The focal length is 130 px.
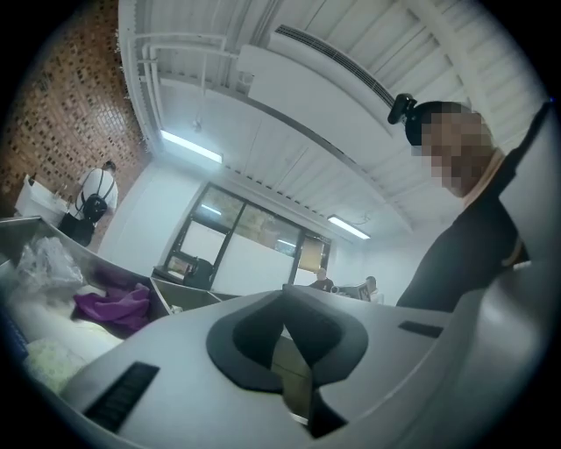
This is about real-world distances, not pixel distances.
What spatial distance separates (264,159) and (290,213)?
151.3 centimetres

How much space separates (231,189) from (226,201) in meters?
0.29

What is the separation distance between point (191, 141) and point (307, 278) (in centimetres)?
377.7

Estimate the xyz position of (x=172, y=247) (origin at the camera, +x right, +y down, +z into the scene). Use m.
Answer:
(-2.107, 0.473, 2.085)

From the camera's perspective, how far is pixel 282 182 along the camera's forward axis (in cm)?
262.7

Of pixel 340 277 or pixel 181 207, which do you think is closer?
pixel 181 207

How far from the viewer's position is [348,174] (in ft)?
5.76

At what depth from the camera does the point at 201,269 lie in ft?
3.53

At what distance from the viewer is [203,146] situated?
164.9cm

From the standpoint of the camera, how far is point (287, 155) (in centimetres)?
199.6

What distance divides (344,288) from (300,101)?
1628mm

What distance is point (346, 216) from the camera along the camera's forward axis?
9.830 feet

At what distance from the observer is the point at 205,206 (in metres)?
2.66

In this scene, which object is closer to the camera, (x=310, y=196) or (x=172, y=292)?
(x=172, y=292)

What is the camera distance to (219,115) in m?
1.53

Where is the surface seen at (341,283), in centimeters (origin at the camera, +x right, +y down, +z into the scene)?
(166.0, 170.3, 333.8)

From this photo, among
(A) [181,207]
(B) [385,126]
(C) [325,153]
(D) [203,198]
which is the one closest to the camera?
(B) [385,126]

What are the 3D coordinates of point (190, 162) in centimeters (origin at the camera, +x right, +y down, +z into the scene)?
(-198.4, -131.3, 238.5)

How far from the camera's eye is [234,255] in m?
2.69

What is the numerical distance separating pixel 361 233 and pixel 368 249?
128.3 cm

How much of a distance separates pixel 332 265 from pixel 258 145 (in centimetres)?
336.3

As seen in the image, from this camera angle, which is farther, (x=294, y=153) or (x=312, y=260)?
(x=312, y=260)

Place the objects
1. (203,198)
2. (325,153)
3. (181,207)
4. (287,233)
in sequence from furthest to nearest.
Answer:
(287,233) → (203,198) → (181,207) → (325,153)
